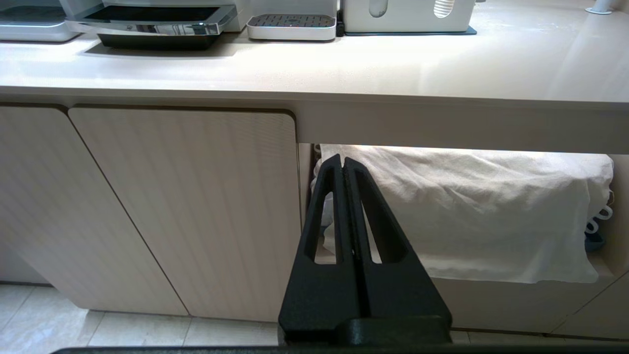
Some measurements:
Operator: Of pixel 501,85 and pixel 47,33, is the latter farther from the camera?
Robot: Yes.
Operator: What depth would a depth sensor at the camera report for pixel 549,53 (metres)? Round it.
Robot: 0.63 m.
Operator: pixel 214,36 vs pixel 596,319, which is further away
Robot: Pixel 596,319.
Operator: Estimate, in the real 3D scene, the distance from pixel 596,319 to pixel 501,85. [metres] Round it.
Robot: 0.93 m.
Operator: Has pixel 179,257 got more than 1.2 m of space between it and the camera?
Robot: No.
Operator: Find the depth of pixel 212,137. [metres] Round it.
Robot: 0.58 m.
